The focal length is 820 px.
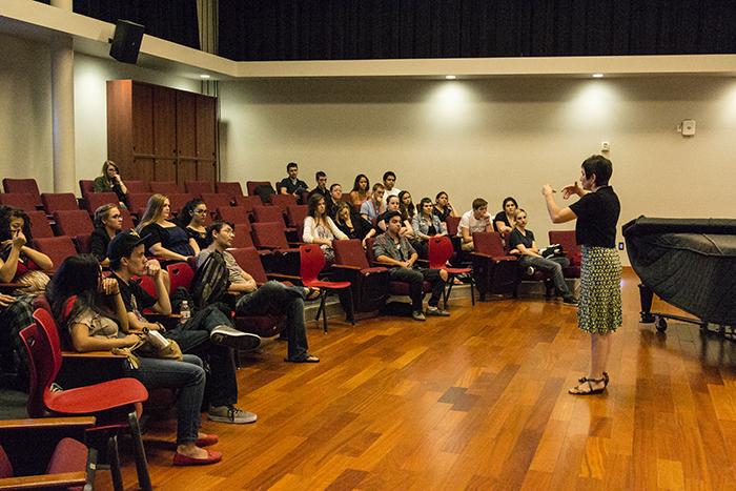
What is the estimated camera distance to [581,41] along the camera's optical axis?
38.5 feet

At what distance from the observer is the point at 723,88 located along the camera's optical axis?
11.7 m

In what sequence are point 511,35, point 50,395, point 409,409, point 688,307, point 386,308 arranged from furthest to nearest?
point 511,35
point 386,308
point 688,307
point 409,409
point 50,395

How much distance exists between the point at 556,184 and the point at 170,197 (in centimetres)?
615

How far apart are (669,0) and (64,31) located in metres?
8.03

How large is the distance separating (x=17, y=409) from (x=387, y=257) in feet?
14.8

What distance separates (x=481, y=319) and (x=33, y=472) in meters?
5.46

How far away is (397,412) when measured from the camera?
4.48 meters

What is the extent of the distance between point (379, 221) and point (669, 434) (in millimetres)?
4926

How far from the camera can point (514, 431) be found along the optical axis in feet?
13.7

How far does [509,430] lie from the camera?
4.19m

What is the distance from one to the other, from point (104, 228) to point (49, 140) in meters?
5.10

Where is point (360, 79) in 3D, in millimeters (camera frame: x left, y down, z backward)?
(123, -2584, -12680)

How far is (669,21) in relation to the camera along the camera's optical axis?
11461mm

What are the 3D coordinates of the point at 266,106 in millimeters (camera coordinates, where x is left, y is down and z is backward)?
(1658, -2268, -13320)

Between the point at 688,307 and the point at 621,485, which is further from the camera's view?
the point at 688,307

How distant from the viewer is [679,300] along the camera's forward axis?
5.86 m

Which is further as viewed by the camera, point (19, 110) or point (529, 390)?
point (19, 110)

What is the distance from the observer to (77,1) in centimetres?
991

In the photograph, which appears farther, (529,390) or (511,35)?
(511,35)

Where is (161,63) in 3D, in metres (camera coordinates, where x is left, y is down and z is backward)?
(2.83, -2.49, -11.16)

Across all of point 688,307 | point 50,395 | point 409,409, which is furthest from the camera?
point 688,307

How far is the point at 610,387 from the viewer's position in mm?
5098
